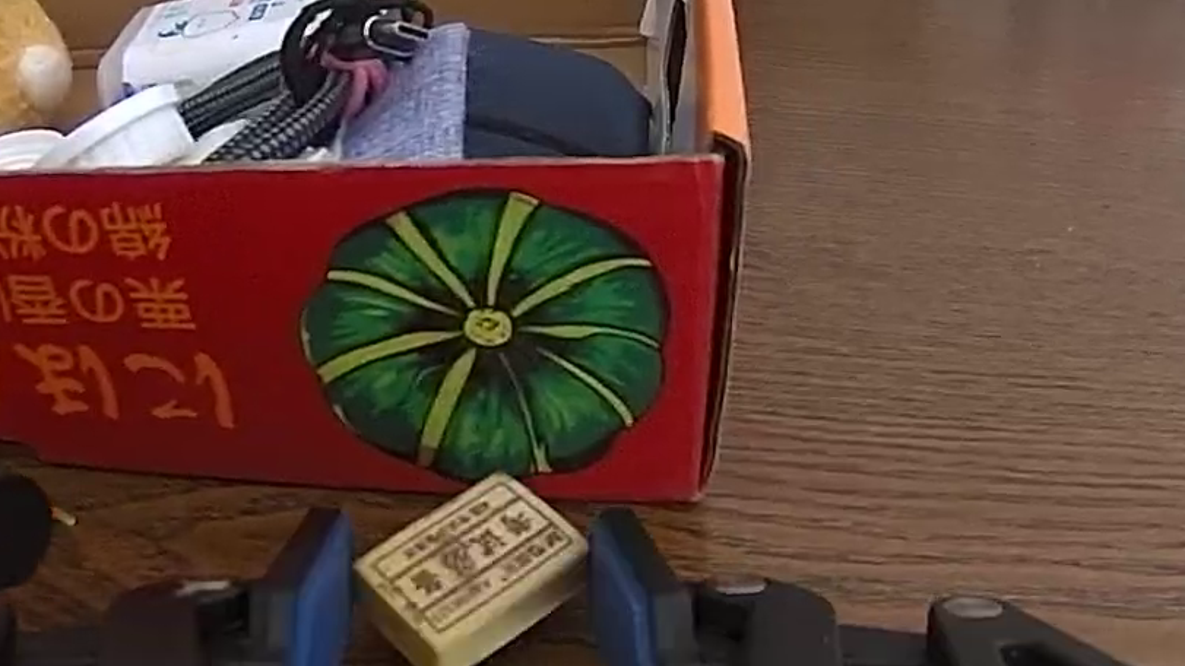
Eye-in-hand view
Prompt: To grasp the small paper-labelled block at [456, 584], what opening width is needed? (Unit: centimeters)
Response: 2.2 centimeters

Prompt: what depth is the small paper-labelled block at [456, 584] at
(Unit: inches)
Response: 5.9 inches

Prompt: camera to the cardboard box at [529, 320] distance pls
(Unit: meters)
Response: 0.172 meters

